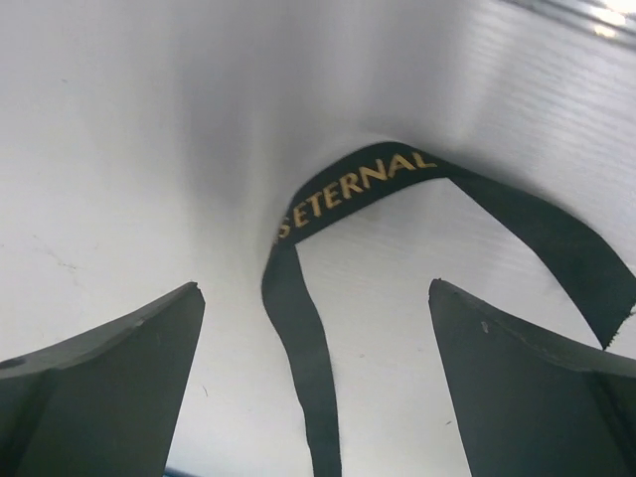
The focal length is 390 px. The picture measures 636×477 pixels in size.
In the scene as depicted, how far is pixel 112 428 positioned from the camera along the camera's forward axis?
3.35 inches

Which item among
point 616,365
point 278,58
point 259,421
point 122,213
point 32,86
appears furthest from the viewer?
point 259,421

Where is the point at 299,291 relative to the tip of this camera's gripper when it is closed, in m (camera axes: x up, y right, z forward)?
(-0.009, -0.009, 0.061)

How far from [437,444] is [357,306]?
142 mm

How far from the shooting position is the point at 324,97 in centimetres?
14.8

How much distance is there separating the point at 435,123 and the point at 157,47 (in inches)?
4.34

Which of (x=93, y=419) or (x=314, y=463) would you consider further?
(x=314, y=463)

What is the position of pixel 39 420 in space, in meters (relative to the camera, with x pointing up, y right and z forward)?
(-0.029, -0.046, 0.063)

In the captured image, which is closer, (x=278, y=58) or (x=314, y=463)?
(x=278, y=58)

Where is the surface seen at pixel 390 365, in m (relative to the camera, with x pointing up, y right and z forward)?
(-0.073, 0.043, 0.232)

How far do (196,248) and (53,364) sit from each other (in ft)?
0.449

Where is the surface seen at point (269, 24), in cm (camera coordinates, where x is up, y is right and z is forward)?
(7.7, -1.7, 13.7)

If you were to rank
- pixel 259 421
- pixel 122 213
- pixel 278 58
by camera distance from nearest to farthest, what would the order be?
pixel 278 58
pixel 122 213
pixel 259 421

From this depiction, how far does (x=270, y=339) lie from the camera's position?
23.9 centimetres

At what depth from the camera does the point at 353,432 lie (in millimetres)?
285

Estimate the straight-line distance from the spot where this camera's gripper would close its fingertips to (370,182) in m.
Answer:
0.050

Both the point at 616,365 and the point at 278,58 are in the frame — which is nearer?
the point at 616,365

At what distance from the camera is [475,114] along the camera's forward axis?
0.141 metres

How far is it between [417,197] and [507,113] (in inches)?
1.77

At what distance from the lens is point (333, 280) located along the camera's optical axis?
0.657 feet

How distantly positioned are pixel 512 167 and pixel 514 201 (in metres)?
0.015

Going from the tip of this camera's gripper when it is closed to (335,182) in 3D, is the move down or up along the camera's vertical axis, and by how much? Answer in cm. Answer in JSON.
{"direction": "up", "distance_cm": 4.3}

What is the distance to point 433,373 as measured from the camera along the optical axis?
0.228 m

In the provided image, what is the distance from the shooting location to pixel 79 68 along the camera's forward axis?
160mm

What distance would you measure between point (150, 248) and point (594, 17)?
21.4 cm

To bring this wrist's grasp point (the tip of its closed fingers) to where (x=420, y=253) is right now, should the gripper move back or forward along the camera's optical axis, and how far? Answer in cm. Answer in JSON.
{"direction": "forward", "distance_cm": 3.0}

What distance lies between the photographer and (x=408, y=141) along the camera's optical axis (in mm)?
151
